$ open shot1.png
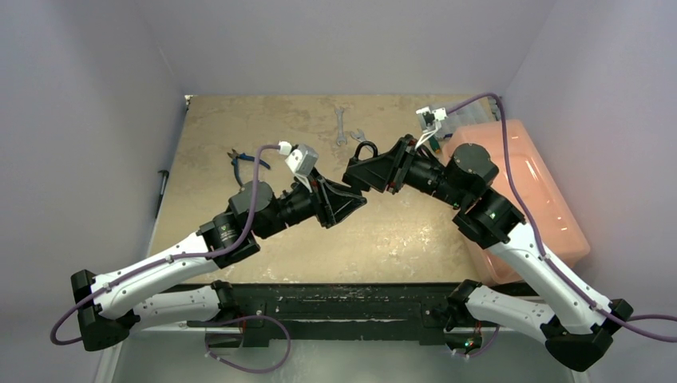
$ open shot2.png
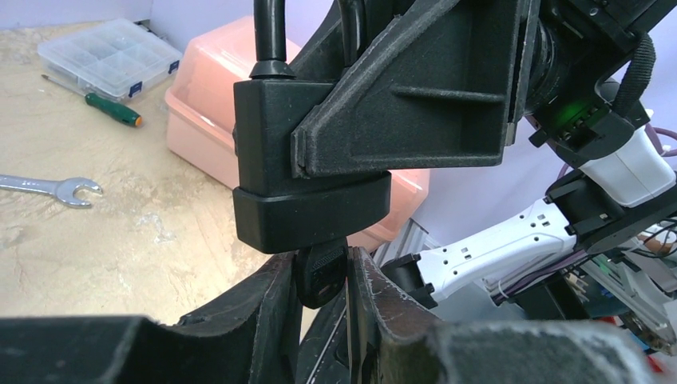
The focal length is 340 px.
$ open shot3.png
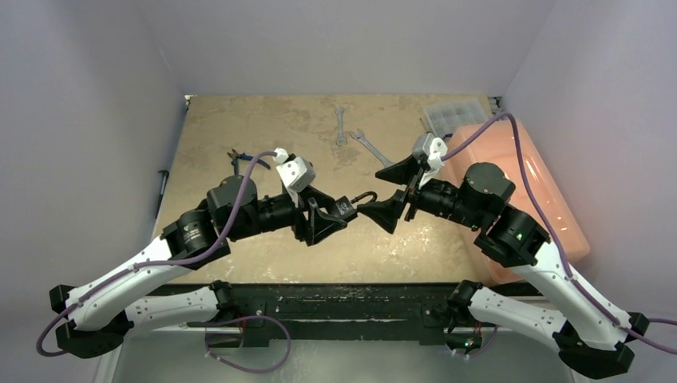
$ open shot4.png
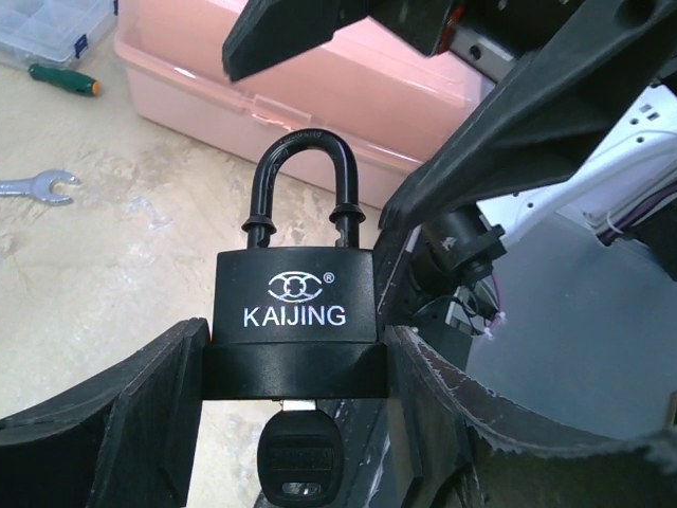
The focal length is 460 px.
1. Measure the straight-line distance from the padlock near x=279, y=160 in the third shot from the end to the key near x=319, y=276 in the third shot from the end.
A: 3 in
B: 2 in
B
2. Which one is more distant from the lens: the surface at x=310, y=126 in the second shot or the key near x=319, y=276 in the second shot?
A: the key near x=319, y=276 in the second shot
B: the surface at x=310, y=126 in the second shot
A
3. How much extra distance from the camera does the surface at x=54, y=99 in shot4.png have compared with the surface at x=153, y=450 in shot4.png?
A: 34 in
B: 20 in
B
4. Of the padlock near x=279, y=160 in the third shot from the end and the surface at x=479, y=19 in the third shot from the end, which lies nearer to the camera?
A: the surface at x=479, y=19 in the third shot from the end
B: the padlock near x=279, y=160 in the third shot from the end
B
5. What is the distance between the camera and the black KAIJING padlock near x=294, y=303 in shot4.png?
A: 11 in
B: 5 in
B
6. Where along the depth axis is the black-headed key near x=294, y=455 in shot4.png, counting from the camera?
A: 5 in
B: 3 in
A
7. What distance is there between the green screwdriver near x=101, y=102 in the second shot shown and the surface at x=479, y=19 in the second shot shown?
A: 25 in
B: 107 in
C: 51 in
A
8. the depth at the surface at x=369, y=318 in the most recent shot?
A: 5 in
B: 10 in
A
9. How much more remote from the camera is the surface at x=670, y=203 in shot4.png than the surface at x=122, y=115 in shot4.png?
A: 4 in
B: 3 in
A
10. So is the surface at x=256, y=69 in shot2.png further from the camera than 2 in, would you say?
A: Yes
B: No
A
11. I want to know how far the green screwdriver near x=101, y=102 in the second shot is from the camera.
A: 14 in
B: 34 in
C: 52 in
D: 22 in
D
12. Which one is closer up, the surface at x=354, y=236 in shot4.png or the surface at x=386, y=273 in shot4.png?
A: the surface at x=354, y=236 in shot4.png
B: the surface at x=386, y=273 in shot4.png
A
